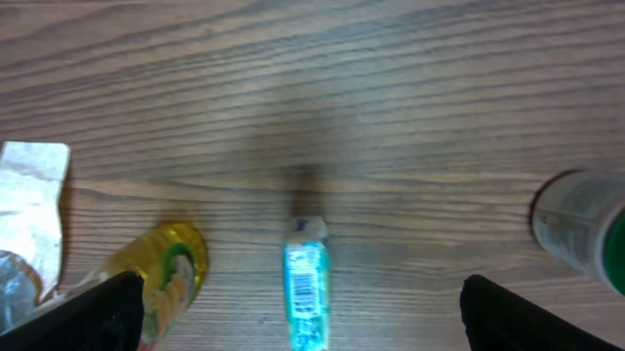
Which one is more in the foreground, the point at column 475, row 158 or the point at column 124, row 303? the point at column 124, row 303
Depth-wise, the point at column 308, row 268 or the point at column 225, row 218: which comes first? the point at column 308, row 268
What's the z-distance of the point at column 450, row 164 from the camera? approx. 22.6 cm
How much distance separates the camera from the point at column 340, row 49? approx. 21.3 cm
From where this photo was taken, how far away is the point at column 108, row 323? approx. 7.9 cm
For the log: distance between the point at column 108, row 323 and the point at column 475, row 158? approx. 22.8 cm
